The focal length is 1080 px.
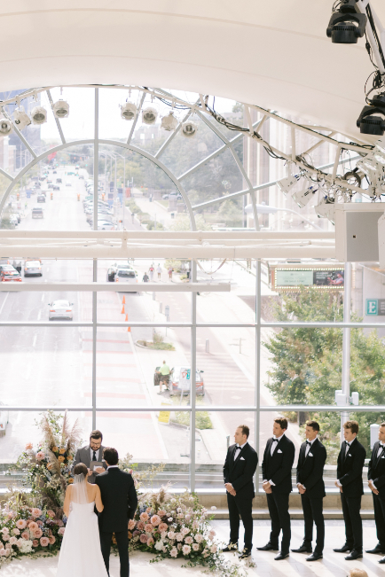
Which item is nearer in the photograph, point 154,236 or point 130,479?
point 130,479

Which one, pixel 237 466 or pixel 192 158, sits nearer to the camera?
pixel 237 466

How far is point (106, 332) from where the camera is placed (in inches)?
652

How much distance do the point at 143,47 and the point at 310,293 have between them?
21.2ft

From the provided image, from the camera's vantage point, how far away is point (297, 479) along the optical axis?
12875mm

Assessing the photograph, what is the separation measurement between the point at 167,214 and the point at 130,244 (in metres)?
1.94

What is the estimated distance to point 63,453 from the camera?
13264 mm

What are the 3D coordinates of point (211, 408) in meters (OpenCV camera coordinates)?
(0.28, 1.80, 16.80)

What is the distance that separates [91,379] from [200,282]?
2.30 m

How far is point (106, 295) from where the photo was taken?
16.6 metres

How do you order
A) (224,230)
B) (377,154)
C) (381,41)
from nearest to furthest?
1. (381,41)
2. (377,154)
3. (224,230)

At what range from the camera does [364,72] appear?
35.2 ft

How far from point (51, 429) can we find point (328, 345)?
5.18 metres

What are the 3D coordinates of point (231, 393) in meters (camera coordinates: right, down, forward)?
(0.59, 1.60, 16.90)

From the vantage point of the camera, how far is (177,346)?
16.7m

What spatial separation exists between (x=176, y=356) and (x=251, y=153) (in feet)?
10.9

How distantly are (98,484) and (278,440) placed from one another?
8.62 feet

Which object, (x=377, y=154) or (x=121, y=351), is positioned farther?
(x=121, y=351)

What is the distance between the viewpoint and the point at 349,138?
44.6 feet

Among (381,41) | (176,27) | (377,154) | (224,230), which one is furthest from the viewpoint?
(224,230)

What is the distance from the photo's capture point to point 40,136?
1642cm

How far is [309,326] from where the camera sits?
16.8 meters

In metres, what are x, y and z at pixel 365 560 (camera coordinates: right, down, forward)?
(2.02, 3.17, 13.29)
